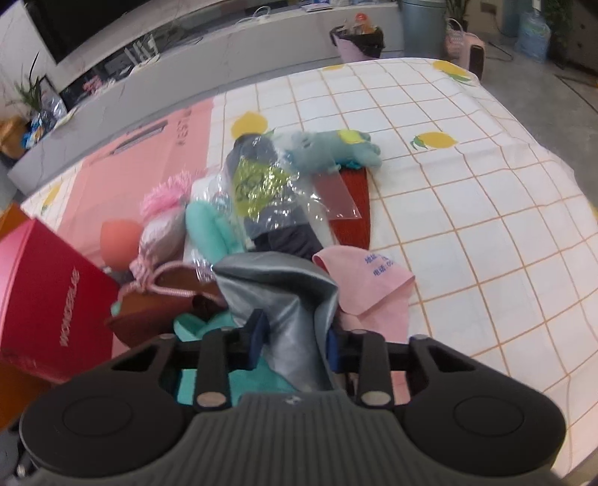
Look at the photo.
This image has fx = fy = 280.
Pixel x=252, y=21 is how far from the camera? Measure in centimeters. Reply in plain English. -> Approximately 112.3 cm.
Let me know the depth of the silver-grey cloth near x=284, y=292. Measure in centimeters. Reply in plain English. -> Maybe 12.7 cm.
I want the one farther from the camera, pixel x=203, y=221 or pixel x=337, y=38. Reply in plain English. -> Pixel x=337, y=38 is more distant.
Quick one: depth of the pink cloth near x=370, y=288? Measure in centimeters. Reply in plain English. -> The pink cloth near x=370, y=288 sits about 17.5 cm away.
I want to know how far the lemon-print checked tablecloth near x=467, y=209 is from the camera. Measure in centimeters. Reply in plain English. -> Close to 20.4 cm.
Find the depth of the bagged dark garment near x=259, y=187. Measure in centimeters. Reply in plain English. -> I'd say 19.7 cm.
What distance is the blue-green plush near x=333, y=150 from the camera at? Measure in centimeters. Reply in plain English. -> Around 22.3 cm.
